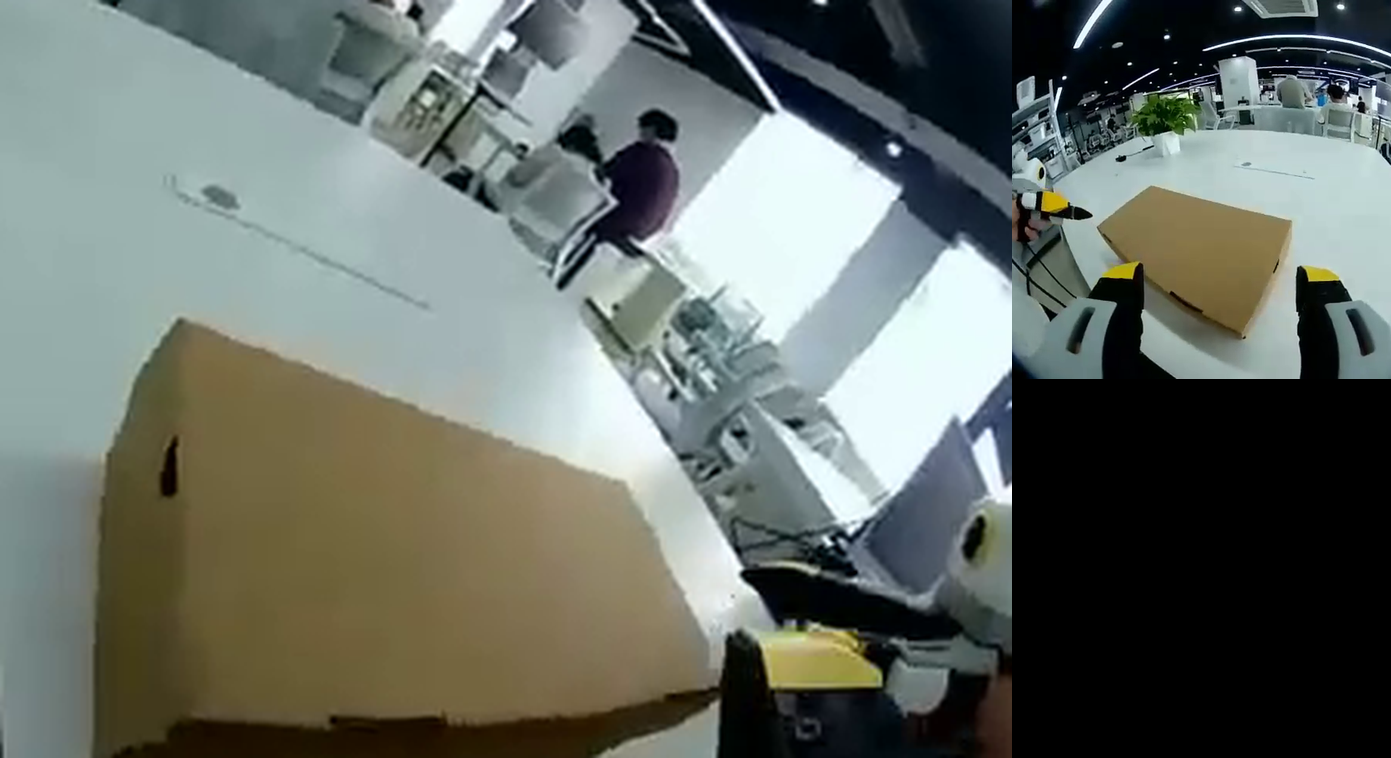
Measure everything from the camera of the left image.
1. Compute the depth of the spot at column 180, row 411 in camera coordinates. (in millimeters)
Depth: 193 millimeters.
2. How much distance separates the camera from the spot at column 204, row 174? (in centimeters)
Approximately 55.9 centimeters.
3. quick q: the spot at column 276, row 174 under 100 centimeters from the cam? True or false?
true
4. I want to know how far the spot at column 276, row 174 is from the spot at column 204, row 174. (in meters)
Close to 0.137 meters.
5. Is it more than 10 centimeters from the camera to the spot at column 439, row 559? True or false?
true
